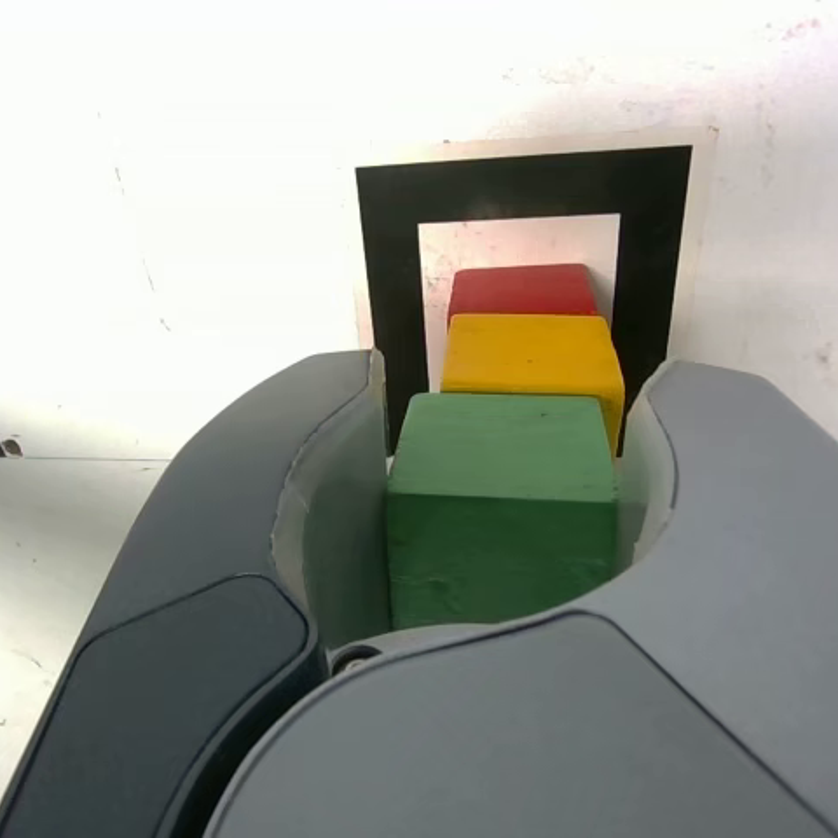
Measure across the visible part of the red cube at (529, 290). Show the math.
True size ≈ 4.2 cm
Edge pixels: (451, 292), (594, 290)
Size in pixels = √((594 − 451)² + (292 − 290)²) = 143 px
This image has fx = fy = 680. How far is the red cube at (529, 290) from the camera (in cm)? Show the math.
Depth = focal length × true size ÷ size in pixels = 680 × 4.2 ÷ 143 = 20.0 cm
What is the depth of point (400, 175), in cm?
20.8
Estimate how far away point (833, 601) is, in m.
0.062
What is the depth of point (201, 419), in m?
0.268
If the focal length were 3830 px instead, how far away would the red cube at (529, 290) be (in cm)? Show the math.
Depth = focal length × true size ÷ size in pixels = 3830 × 4.2 ÷ 143 = 112.5 cm
